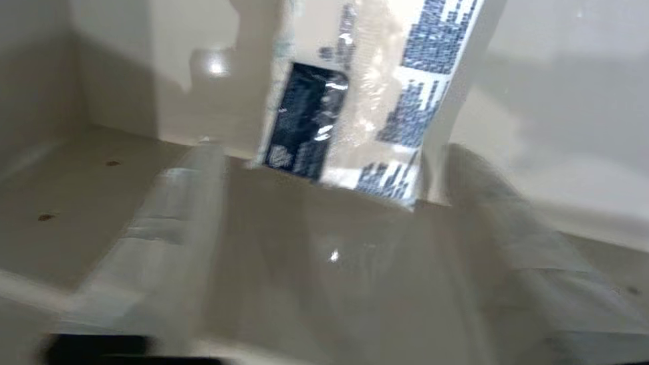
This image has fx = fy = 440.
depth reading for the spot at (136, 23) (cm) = 30.9
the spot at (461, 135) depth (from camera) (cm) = 29.8
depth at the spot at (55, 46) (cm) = 29.7
